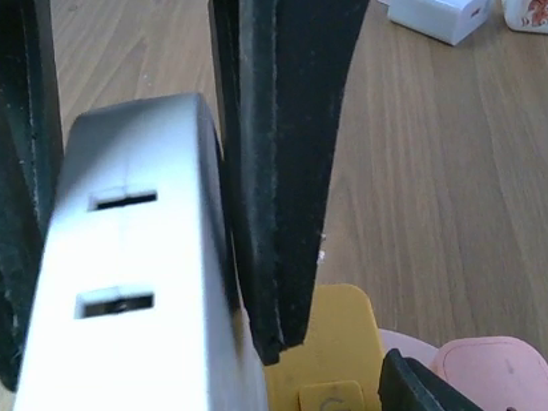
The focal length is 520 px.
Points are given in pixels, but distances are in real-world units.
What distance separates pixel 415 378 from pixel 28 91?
0.075 metres

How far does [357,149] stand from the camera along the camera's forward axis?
0.278m

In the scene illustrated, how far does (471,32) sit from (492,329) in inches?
8.71

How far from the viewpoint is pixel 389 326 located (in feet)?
0.683

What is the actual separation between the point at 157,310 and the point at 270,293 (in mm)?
18

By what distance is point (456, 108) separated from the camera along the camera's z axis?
0.988 feet

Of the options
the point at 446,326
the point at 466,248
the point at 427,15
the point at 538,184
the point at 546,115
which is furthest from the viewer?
the point at 427,15

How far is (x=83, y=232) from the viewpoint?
0.172ft

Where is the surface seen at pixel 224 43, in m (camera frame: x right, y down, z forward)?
(-0.008, -0.027, 0.087)

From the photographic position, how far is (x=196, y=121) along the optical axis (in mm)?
63

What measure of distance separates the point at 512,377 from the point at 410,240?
0.391ft

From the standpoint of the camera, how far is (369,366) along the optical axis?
0.104 meters

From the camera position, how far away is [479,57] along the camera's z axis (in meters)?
0.335

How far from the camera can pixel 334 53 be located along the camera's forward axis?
53 mm

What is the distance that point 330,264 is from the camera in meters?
0.229

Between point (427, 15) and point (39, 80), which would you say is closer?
point (39, 80)

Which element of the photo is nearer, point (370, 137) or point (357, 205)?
point (357, 205)

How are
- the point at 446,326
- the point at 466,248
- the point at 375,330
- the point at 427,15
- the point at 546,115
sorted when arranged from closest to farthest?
the point at 375,330 → the point at 446,326 → the point at 466,248 → the point at 546,115 → the point at 427,15

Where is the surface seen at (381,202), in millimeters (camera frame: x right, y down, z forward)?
(51, -1, 253)

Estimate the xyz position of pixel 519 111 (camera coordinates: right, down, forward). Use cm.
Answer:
(13.8, -5.3, 30.0)

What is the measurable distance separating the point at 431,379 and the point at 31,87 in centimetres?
7.7

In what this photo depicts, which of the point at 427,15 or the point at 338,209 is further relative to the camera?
the point at 427,15
